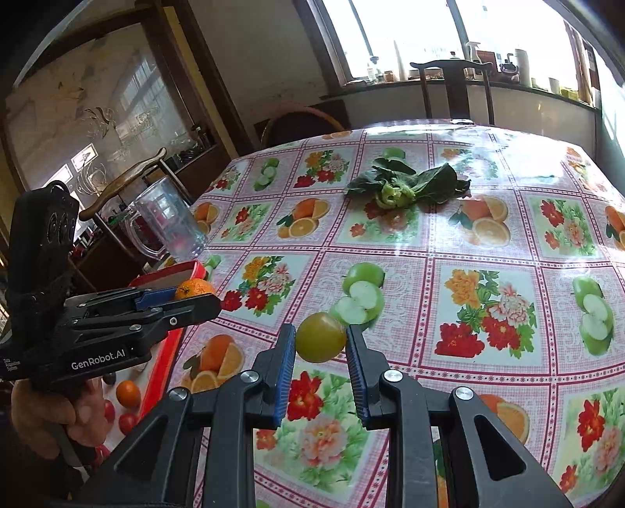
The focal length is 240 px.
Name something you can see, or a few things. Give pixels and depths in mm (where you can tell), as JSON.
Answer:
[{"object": "green fruit", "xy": [320, 337], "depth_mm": 116}, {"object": "vegetable", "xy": [408, 184]}, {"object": "mug", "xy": [172, 223], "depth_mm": 350}, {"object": "orange", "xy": [194, 288], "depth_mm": 159}, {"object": "red tray", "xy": [164, 360], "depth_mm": 215}]

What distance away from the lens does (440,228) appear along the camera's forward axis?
248mm

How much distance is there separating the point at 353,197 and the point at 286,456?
1.069ft

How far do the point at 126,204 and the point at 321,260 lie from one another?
2.678 ft

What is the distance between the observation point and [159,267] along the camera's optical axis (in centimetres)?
42.7

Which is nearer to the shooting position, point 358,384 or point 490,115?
point 358,384

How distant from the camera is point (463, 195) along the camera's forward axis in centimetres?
26.1

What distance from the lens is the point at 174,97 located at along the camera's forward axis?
1.15 meters

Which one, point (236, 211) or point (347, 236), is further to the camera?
point (236, 211)

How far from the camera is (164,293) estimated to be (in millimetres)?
163

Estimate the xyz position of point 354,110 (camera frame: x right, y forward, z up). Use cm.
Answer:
(23.7, 131.4, 103.6)

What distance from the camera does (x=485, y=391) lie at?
0.12m

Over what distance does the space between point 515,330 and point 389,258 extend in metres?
0.15

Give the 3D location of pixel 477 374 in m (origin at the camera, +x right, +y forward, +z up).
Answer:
(0.117, 0.136, -0.078)

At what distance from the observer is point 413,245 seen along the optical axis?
9.71 inches

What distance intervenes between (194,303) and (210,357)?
0.11 meters

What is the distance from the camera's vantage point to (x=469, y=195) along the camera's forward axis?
0.844ft

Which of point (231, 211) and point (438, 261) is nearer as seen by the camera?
point (438, 261)
